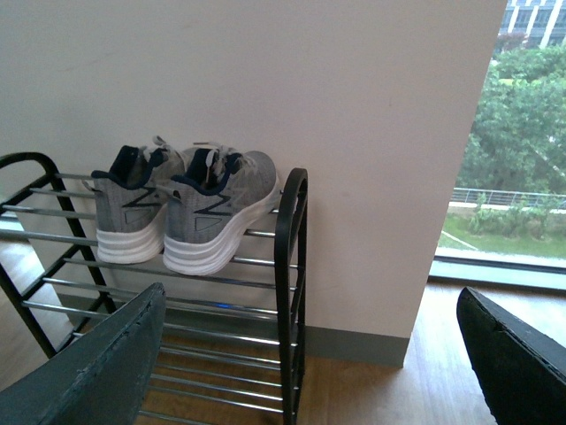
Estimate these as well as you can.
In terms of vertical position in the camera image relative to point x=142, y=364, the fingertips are further up.
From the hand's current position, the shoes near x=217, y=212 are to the left.
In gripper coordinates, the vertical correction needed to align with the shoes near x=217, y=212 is 13.4 centimetres down.
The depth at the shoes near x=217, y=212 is 41.5 centimetres.
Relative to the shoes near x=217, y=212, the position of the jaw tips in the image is lower.
